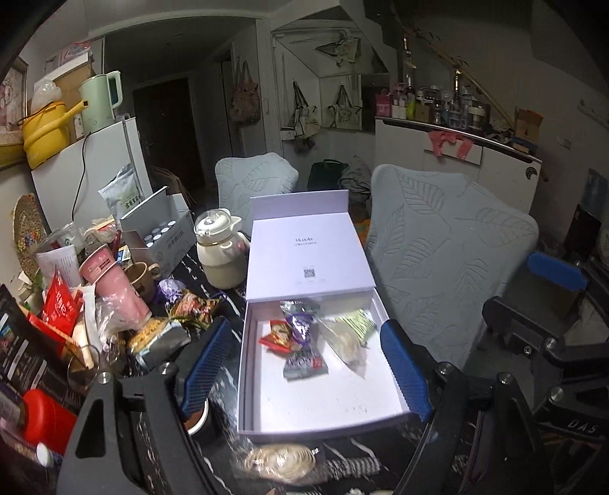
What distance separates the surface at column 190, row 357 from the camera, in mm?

I'd say 79 millimetres.

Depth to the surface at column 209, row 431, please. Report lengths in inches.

It's roughly 9.7 inches from the lens.

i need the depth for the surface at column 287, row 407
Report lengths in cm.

Approximately 28.0 centimetres.

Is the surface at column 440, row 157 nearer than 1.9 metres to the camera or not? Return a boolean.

True

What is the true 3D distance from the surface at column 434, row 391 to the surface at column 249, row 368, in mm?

My estimate is 309 millimetres.

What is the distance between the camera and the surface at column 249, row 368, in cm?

Its depth is about 31.6 centimetres.

